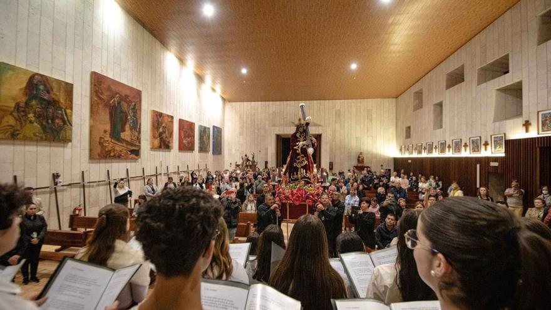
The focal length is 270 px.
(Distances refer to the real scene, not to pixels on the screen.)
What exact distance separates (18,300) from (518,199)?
35.4 ft

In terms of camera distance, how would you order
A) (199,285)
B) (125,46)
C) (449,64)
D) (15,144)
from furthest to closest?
(449,64) > (125,46) > (15,144) > (199,285)

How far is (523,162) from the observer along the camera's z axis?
8258 mm

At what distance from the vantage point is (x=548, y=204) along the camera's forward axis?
6.32m

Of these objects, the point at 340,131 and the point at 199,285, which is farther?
the point at 340,131

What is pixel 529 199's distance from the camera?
8188 millimetres

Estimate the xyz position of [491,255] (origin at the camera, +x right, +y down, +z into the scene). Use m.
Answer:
(0.70, 0.32, 0.87)

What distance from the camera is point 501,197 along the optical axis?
9.94 metres

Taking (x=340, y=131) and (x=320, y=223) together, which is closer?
(x=320, y=223)

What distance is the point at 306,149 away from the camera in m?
9.99

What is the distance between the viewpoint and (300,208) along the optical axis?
8125mm

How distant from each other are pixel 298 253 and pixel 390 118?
855 inches

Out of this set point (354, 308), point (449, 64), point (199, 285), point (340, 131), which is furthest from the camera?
point (340, 131)

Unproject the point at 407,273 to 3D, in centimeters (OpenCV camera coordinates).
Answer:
(83, 75, 168)

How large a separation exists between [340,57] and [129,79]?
947 cm

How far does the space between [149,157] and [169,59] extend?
4.93 meters

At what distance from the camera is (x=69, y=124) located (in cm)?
722

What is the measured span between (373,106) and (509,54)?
12684 millimetres

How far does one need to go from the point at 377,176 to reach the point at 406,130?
675cm

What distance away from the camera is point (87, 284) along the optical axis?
1.40 m

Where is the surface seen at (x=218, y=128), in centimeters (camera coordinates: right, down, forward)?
(-428, -203, 2023)

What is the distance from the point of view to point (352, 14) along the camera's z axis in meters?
9.51
